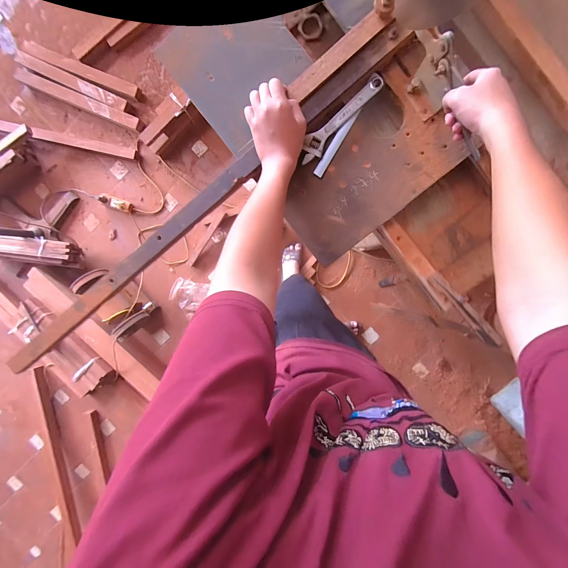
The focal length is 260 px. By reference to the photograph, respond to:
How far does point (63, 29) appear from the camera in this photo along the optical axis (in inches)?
54.05

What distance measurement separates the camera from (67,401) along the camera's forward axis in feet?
5.039

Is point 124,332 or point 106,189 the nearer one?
point 124,332

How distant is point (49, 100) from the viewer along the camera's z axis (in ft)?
4.610

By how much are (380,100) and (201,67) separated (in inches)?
13.27

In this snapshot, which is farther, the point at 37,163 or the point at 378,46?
the point at 37,163

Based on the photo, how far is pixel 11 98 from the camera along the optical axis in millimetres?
1436

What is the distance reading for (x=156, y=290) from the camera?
138.6 cm

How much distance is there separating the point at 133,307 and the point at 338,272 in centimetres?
100.5

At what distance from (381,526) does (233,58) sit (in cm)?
64.7

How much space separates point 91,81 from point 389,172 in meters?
1.656

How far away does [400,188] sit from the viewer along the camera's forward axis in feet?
1.534

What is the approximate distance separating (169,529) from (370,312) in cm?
130.6

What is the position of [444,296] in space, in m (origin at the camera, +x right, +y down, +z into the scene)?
(0.306, 0.024, 0.501)

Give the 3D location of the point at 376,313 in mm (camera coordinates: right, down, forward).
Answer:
(468, 149, 1332)

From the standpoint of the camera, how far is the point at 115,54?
1.325 meters

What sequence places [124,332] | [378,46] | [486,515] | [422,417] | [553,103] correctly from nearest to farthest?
[486,515], [422,417], [378,46], [553,103], [124,332]

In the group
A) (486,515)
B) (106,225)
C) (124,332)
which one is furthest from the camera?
(106,225)

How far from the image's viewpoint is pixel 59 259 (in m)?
1.296

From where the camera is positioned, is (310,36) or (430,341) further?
(430,341)

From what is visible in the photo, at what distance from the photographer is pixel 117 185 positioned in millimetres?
1395

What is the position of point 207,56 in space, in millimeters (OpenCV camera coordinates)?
(-138, -414, 476)

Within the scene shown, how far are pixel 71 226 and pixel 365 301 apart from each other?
63.41 inches
